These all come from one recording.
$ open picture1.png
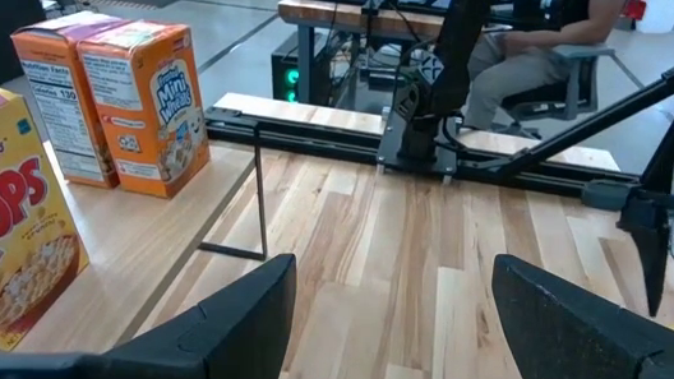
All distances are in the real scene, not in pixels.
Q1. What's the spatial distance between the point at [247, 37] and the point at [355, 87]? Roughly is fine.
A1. 69 inches

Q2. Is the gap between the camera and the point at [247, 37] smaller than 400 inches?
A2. yes

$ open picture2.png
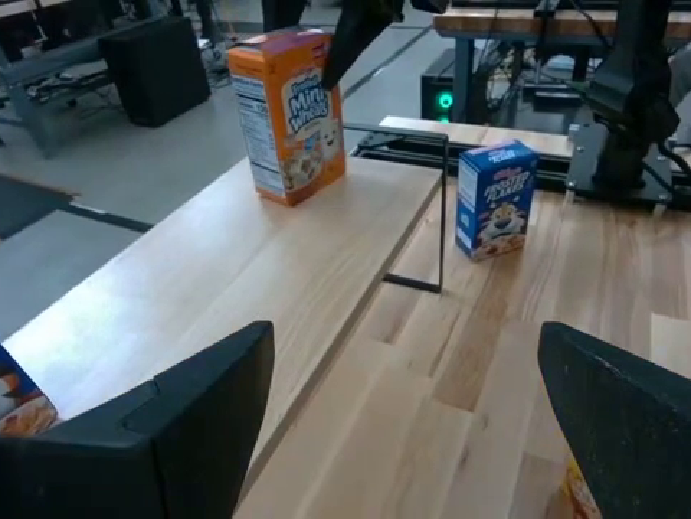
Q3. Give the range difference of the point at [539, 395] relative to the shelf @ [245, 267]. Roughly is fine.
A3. 2 inches

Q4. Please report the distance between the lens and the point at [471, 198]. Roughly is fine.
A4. 19 inches

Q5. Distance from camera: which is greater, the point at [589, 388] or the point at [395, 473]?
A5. the point at [395, 473]

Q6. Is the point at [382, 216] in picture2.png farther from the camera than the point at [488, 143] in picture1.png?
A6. no

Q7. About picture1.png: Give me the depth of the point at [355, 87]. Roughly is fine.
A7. 108 inches

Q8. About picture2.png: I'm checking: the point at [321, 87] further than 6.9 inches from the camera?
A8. yes

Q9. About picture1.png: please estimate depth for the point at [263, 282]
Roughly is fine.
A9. 3 inches

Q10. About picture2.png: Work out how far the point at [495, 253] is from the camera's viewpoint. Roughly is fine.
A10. 21 inches

